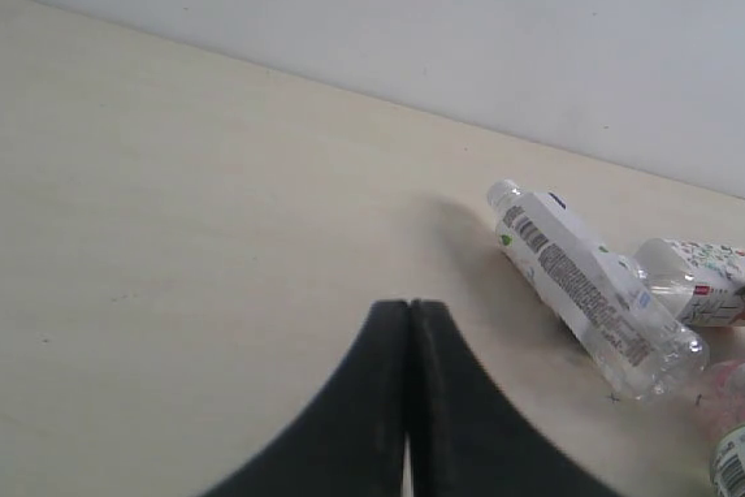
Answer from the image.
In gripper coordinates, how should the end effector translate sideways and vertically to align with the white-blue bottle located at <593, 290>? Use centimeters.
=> right: 12.5, down: 15.5
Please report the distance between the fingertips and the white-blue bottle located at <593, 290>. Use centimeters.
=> 34.6
